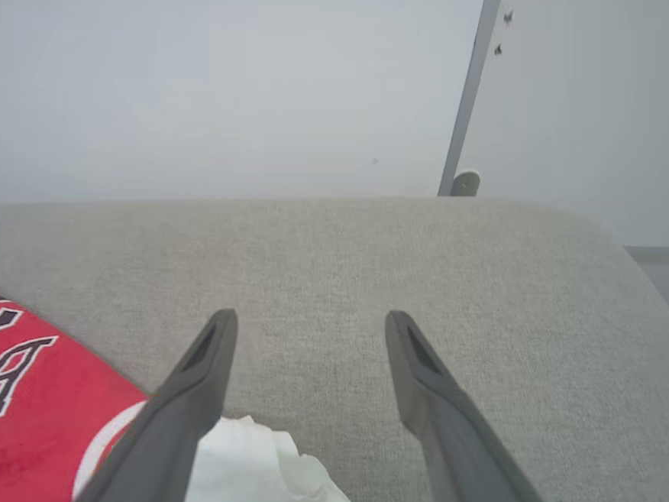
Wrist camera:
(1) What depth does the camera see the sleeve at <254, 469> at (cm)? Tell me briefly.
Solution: I'd say 18.0 centimetres.
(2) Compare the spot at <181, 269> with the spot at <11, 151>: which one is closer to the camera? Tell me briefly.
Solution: I'd say the spot at <181, 269>.
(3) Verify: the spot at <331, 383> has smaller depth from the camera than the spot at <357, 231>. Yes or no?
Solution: yes
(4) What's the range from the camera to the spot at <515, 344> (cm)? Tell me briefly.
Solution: About 28.6 centimetres from the camera.
